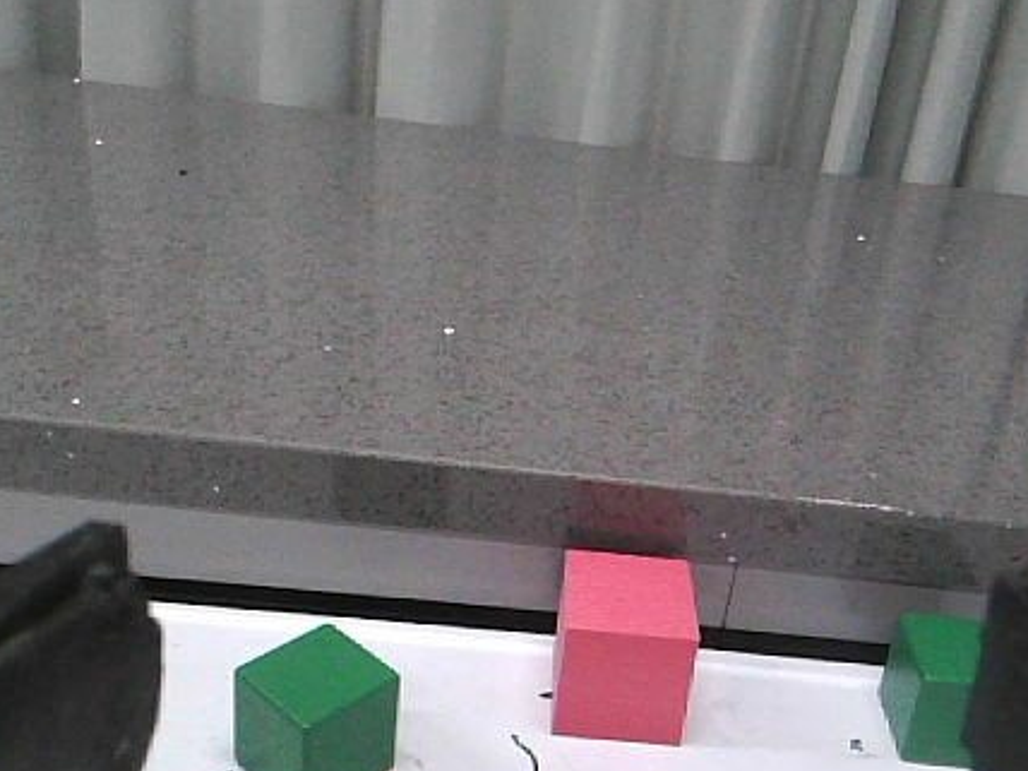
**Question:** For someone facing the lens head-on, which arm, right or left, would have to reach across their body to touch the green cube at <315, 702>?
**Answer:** Left

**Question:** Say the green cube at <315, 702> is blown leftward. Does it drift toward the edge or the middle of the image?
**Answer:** The edge

